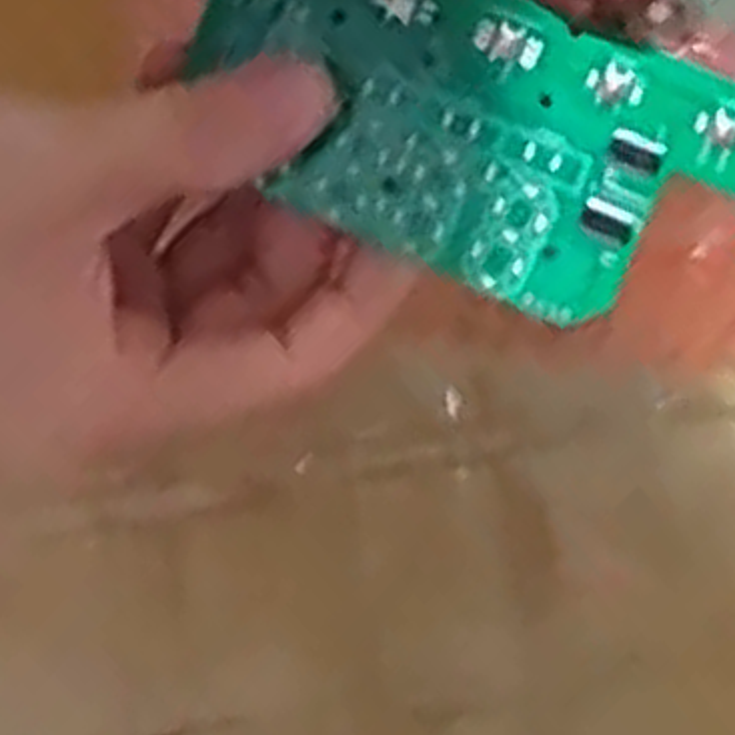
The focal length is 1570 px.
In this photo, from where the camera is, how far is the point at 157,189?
0.29 m

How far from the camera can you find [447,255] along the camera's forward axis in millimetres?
300

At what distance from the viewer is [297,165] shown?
12.08 inches

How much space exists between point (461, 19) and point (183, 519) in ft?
1.45

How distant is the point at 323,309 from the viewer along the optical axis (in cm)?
30.2

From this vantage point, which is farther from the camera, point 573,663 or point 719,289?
point 573,663

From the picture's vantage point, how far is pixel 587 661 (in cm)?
75.4

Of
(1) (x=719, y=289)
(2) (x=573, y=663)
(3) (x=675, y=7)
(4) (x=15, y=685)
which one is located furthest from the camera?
(2) (x=573, y=663)

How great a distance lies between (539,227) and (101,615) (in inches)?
16.77

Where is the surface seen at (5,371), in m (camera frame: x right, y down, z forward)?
(-0.064, 0.000, 0.287)

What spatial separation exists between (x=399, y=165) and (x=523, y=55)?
0.03m

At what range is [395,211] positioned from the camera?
0.988ft

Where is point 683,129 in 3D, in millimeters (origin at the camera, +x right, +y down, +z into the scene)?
(58, -44, 283)

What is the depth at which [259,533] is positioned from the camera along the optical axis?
28.14 inches

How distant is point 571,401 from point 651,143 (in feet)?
1.35

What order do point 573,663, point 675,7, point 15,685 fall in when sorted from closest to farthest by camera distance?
point 675,7, point 15,685, point 573,663

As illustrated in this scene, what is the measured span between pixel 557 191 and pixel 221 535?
44.0cm

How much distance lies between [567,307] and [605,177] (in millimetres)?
26

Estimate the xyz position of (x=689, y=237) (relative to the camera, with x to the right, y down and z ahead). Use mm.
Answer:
(62, -25, 298)

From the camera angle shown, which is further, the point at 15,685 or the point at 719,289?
the point at 15,685

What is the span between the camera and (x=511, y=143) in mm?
293

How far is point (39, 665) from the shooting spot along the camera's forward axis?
67.2cm
